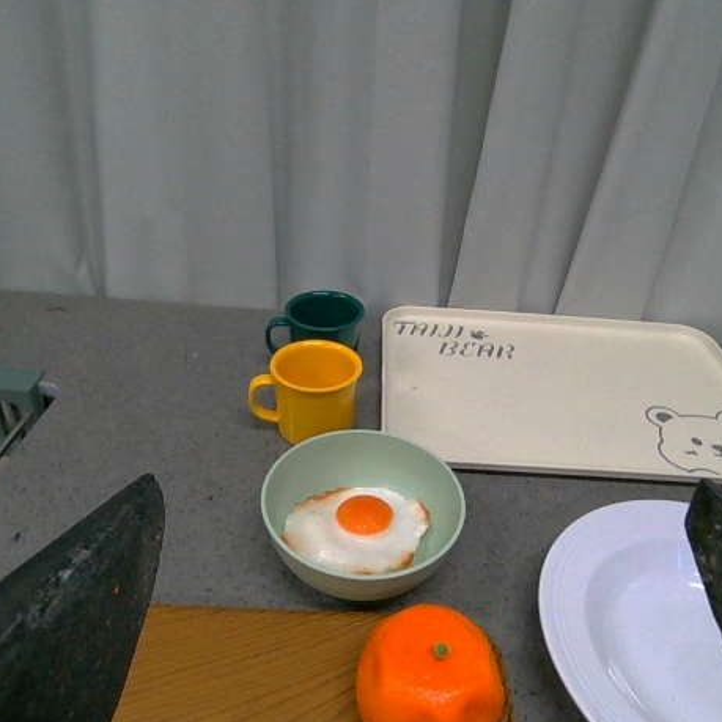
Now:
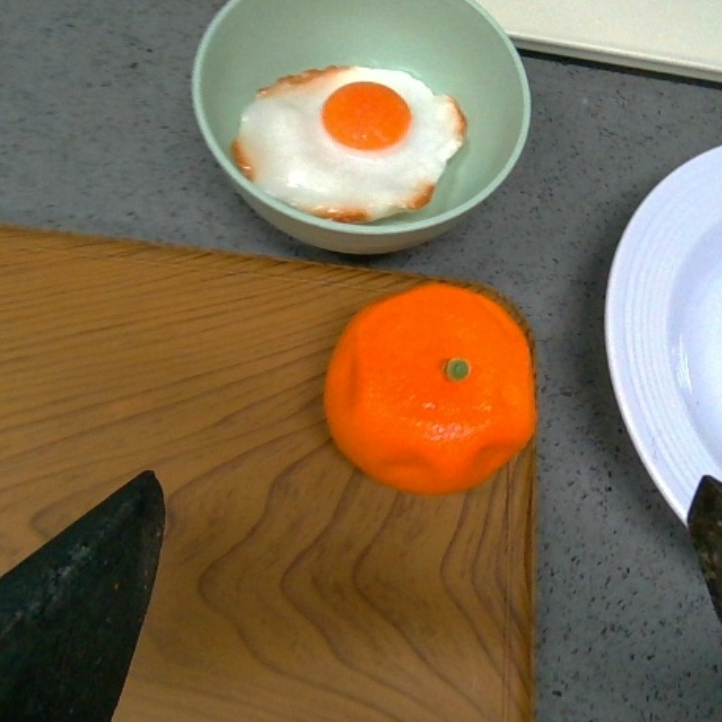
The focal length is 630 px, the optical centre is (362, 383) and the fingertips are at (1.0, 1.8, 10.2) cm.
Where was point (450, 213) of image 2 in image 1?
[424, 563]
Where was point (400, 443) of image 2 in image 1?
[412, 707]
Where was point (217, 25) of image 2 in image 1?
[274, 469]
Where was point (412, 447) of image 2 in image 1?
[421, 709]
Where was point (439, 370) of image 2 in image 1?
[431, 653]
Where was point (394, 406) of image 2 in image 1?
[405, 680]
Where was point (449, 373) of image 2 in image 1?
[437, 653]
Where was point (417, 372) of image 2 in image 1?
[417, 655]
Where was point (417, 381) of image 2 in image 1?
[418, 661]
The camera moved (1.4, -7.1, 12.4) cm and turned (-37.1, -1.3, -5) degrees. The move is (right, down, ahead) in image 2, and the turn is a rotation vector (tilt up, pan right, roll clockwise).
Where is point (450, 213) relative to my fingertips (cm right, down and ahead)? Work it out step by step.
Same point in image 1: (424, 563)
Lens distortion: small
Without the rotation = (424, 563) rotated by (37.1, 1.3, 5) degrees = (443, 145)
Disparity in y = 145 − 213 = -68 px
Pixels from centre = 145 − 383 = -238 px
Depth = (focal length × move down − pixels from centre × move ahead) / disparity = (630 × (-7.1) − (-238) × 12.4) / (-68) = (-4473 − (-2951.2)) / (-68) = -1521.8 / (-68) = 22.4 cm
Right of the camera = (x − centre x) × depth / focal length = (450 − 362) × 22.4 / 630 = 3.1 cm
Down from the camera = (y − centre y) × depth / focal length = (213 − 383) × 22.4 / 630 = -6.0 cm
From the fingertips = (right, down, depth) − fingertips = (3.1, -6.0, 22.4) − (1.0, 1.8, 10.2) = (2.1, -7.8, 12.2) cm
Between the fingers? no
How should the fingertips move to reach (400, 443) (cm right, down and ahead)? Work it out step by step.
Same point in image 1: (412, 707)
Lens distortion: small
Without the rotation = (412, 707) rotated by (37.1, 1.3, 5) degrees = (413, 277)
Disparity in y = 277 − 443 = -166 px
Pixels from centre = 277 − 383 = -106 px
Depth = (focal length × move down − pixels from centre × move ahead) / disparity = (630 × (-7.1) − (-106) × 12.4) / (-166) = (-4473 − (-1314.4)) / (-166) = -3158.6 / (-166) = 19.0 cm
Right of the camera = (x − centre x) × depth / focal length = (400 − 362) × 19.0 / 630 = 1.1 cm
Down from the camera = (y − centre y) × depth / focal length = (443 − 383) × 19.0 / 630 = 1.8 cm
From the fingertips = (right, down, depth) − fingertips = (1.1, 1.8, 19.0) − (1.0, 1.8, 10.2) = (0.1, 0.0, 8.8) cm
Between the fingers? no
